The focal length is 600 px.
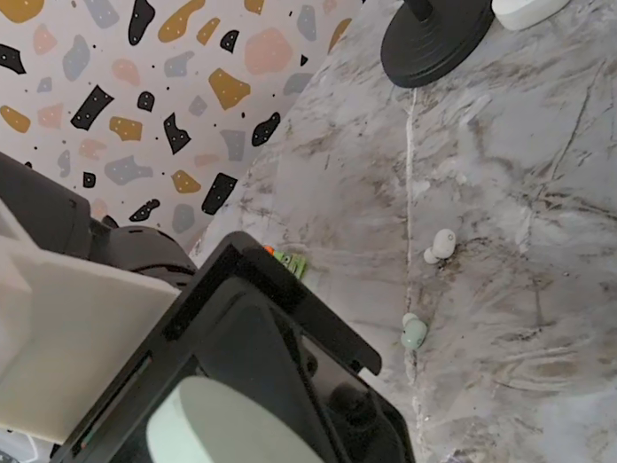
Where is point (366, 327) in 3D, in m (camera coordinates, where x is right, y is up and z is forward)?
(0.045, -0.076, 0.490)

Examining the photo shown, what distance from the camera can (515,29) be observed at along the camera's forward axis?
537 millimetres

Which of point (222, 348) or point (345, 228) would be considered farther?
point (345, 228)

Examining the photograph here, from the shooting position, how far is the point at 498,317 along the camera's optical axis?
417mm

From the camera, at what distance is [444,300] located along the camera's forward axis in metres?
0.45

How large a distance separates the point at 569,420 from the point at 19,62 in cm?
62.1

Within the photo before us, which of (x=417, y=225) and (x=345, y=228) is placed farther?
(x=345, y=228)

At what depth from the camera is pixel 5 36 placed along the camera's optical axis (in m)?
0.64

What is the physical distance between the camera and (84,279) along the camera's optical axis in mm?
133

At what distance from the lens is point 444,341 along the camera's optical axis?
0.43 m

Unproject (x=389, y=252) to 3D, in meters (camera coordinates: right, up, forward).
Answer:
(0.066, -0.019, 0.513)

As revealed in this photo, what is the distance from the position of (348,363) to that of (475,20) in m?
0.45

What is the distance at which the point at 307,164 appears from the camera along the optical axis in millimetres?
654

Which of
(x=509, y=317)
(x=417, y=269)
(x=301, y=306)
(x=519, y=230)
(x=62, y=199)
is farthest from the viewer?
(x=417, y=269)

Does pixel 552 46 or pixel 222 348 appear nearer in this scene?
pixel 222 348

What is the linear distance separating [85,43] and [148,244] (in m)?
0.51

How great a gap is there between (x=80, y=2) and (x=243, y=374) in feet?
2.08

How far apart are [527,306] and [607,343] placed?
56mm

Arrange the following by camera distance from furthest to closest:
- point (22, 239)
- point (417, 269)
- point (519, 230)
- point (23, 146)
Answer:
point (23, 146) → point (417, 269) → point (519, 230) → point (22, 239)

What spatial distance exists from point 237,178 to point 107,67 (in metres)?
0.21

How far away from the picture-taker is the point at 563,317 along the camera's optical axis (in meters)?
0.39

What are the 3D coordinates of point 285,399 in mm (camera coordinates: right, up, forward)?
(-5, -33, 122)

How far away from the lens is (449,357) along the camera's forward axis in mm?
426
